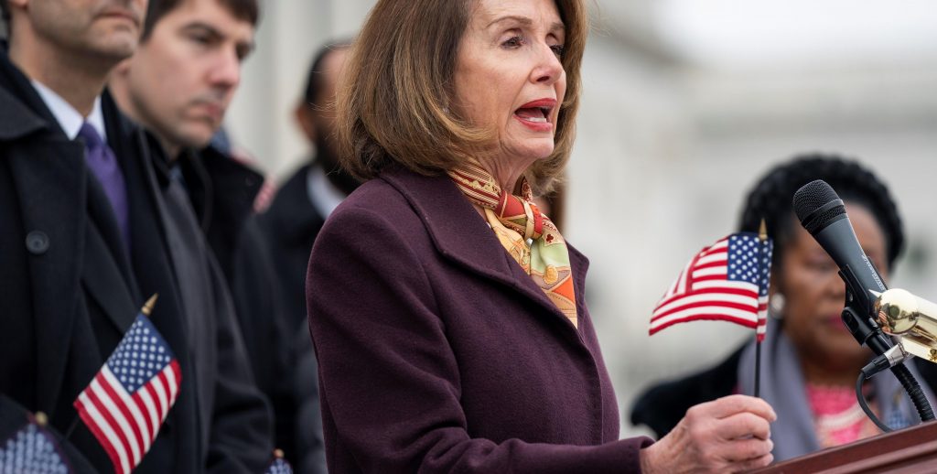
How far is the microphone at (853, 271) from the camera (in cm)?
611.7
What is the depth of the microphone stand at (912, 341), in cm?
604.4
